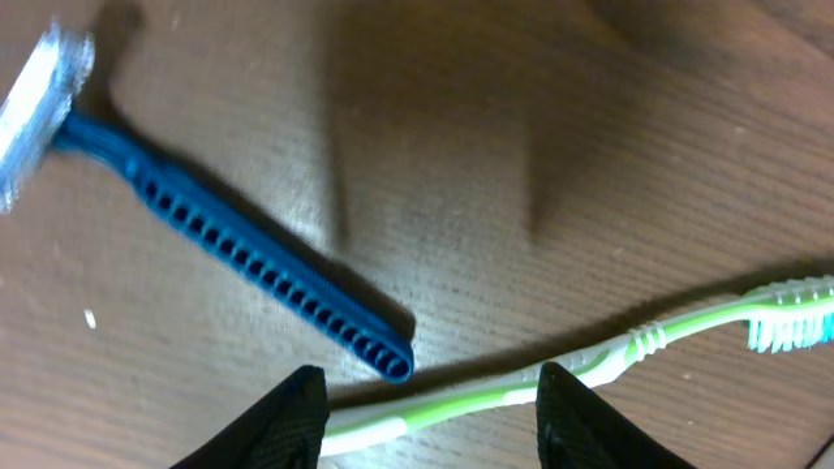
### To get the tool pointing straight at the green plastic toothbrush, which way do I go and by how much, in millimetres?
106 millimeters to the right and 1 millimeter up in the end effector's frame.

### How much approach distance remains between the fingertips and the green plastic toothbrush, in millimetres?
Around 28 millimeters to go.

